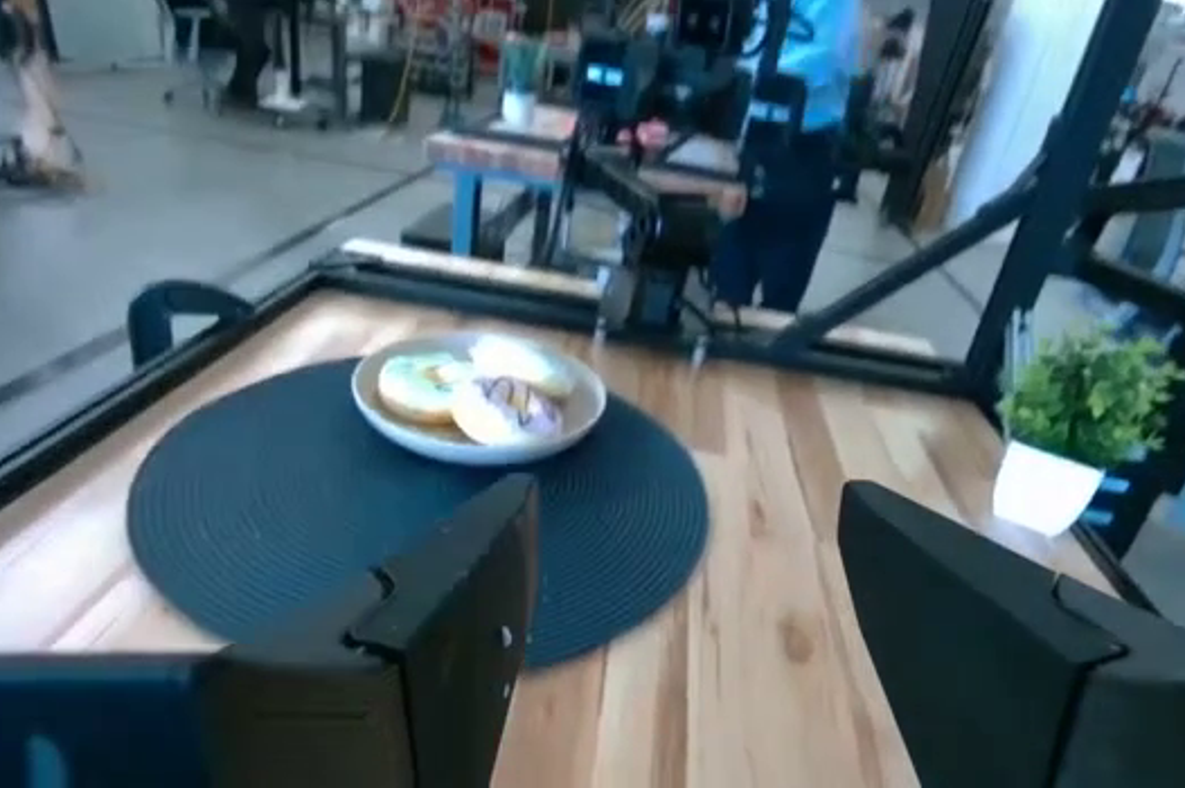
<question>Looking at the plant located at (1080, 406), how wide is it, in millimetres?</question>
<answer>107 millimetres</answer>
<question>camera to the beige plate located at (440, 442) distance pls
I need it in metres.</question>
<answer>0.509 metres</answer>
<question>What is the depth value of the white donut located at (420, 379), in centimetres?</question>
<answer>57.4 centimetres</answer>
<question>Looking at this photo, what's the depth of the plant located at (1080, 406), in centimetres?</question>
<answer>54.6 centimetres</answer>
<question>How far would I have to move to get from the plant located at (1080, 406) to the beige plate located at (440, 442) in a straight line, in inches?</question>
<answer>18.6 inches</answer>
